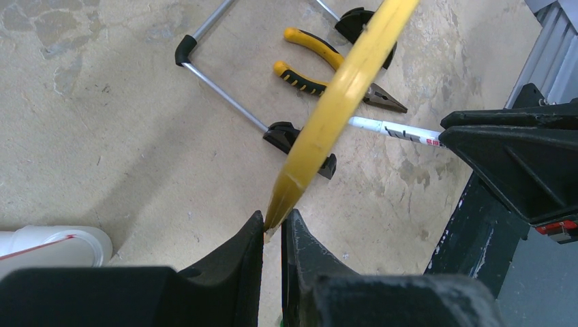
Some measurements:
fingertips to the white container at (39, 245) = 15.8 centimetres
